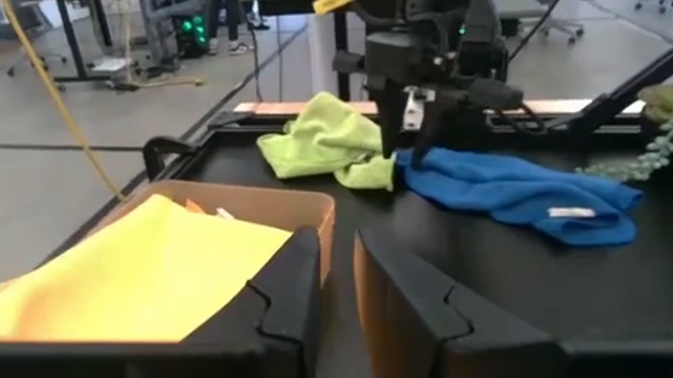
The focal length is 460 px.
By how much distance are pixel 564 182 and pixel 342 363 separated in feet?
0.963

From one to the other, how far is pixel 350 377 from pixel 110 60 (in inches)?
193.64

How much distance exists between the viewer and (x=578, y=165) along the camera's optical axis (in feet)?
1.865

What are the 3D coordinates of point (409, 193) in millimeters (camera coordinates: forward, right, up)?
(534, 81, -5)

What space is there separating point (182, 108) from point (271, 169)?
324.0 centimetres

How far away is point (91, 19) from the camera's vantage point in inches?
173.09

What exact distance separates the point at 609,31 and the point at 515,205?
16.247ft

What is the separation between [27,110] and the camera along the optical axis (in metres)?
3.752

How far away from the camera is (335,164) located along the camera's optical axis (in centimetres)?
57.1

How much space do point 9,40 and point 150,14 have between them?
2.181 m

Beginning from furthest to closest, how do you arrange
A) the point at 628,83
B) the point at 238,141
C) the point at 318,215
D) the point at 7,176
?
the point at 7,176 → the point at 238,141 → the point at 628,83 → the point at 318,215

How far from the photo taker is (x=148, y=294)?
12.71 inches

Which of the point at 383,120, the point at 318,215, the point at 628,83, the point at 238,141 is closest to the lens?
the point at 318,215

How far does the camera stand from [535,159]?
1.935 feet

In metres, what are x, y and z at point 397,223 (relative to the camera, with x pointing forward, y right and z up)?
(0.484, 0.061, -0.035)

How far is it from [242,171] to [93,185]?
231.0 centimetres

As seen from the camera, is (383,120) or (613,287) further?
(383,120)

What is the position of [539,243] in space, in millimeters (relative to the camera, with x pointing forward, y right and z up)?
(445, 187, -50)

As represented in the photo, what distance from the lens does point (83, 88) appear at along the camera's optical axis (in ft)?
13.898

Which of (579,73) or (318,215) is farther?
(579,73)

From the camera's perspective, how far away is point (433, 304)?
7.0 centimetres

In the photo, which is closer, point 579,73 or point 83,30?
point 579,73

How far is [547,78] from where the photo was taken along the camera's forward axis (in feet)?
11.378
